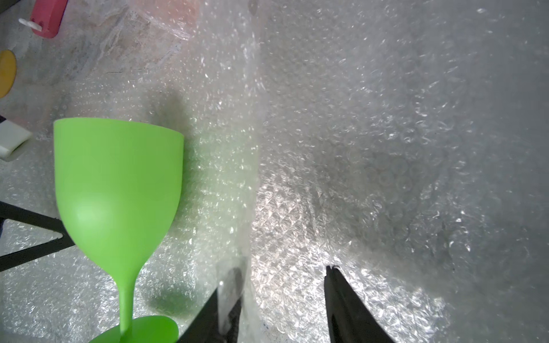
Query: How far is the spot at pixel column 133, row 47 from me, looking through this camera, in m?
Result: The camera is 0.22 m from the spot at pixel column 133, row 47.
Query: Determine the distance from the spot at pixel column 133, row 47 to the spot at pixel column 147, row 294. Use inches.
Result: I get 10 in.
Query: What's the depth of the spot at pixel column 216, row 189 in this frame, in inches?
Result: I'd say 7 in.
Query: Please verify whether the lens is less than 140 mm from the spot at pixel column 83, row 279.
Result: no
